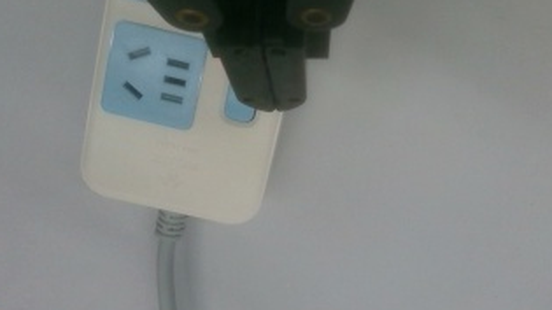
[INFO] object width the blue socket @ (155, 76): 0.03 metres
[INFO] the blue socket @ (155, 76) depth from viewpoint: 0.14 metres
